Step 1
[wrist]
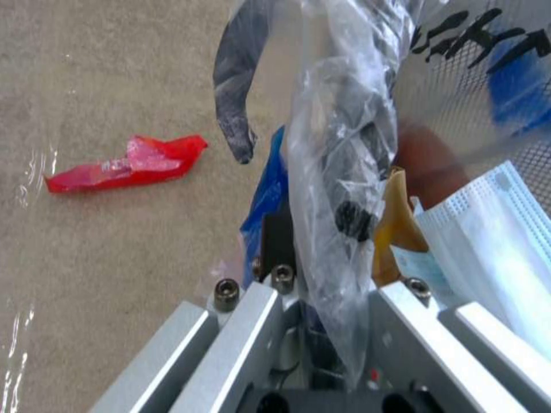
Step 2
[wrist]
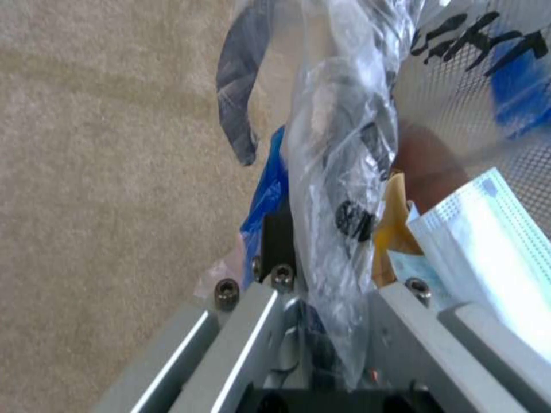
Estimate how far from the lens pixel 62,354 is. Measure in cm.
34.0
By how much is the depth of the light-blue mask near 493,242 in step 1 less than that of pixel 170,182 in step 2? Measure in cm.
32.7
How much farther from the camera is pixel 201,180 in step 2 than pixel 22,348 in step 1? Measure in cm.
14.2
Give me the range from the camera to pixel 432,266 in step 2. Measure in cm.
15.6
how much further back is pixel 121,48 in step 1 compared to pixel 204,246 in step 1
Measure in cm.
8.8
